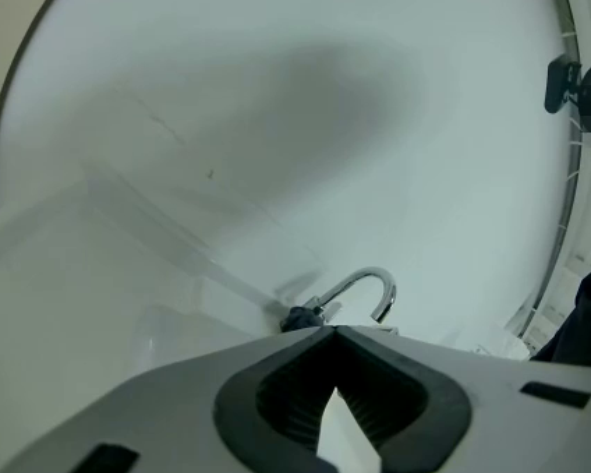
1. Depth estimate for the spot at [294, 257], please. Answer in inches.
18.6 in
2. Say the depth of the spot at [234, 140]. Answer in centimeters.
34.2 cm
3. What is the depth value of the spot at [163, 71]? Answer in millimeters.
261 mm
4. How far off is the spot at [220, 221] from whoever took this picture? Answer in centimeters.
39.4 cm
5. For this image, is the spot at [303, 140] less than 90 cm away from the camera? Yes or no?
yes
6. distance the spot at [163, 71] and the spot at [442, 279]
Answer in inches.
39.4 in
